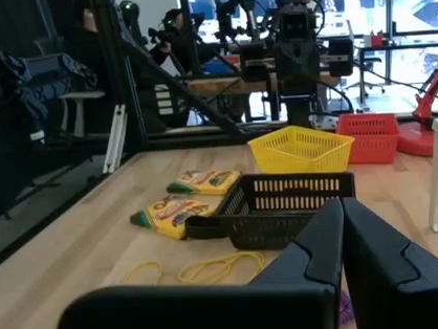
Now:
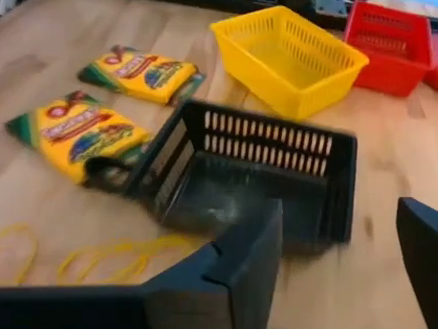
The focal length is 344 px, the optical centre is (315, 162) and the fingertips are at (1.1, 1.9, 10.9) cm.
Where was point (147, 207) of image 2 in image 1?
[227, 237]
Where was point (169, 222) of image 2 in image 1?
[242, 243]
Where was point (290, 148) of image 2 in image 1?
[312, 192]
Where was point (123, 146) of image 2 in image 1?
[204, 213]
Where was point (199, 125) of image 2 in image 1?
[251, 190]
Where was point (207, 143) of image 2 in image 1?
[258, 203]
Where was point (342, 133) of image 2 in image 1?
[343, 172]
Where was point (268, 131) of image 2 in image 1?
[296, 184]
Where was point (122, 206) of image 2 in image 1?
[209, 244]
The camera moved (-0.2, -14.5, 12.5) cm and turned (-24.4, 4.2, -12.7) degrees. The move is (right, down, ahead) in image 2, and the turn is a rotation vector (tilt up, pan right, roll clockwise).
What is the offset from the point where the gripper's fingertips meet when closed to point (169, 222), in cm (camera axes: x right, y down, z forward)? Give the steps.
In image 1: (242, 243)
Lens distortion: small
Without the rotation = (242, 243) rotated by (24.4, -4.2, 12.7) degrees = (215, 74)
Parallax in y = 74 - 222 = -148 px
Pixels from centre = 74 - 162 = -88 px
Depth = (focal length * move down - pixels from centre * move ahead) / parallax = (344 * (-14.5) - (-88) * 12.5) / (-148) = (-4988 - (-1100)) / (-148) = -3888 / (-148) = 26.3 cm
Right of the camera ≈ -11.3 cm
Down from the camera ≈ 4.7 cm
From the fingertips = (right, down, depth) - fingertips = (-11.3, 4.7, 26.3) - (1.1, 1.9, 10.9) = (-12.4, 2.8, 15.4) cm
Is that point where the fingertips would close? no
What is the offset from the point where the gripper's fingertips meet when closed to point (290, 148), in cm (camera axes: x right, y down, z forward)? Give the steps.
In image 1: (312, 192)
Lens distortion: small
Without the rotation = (312, 192) rotated by (24.4, -4.2, 12.7) degrees = (296, 37)
Parallax in y = 37 - 148 = -111 px
Pixels from centre = 37 - 162 = -125 px
Depth = (focal length * move down - pixels from centre * move ahead) / parallax = (344 * (-14.5) - (-125) * 12.5) / (-111) = (-4988 - (-1562.5)) / (-111) = -3425.5 / (-111) = 30.9 cm
Right of the camera = (x - centre x) * depth / focal length = (290 - 315) * 30.9 / 344 = -2.2 cm
Down from the camera = (y - centre y) * depth / focal length = (148 - 162) * 30.9 / 344 = -1.3 cm
From the fingertips = (right, down, depth) - fingertips = (-2.2, -1.3, 30.9) - (1.1, 1.9, 10.9) = (-3.3, -3.2, 20.0) cm
Is that point where the fingertips would close? no
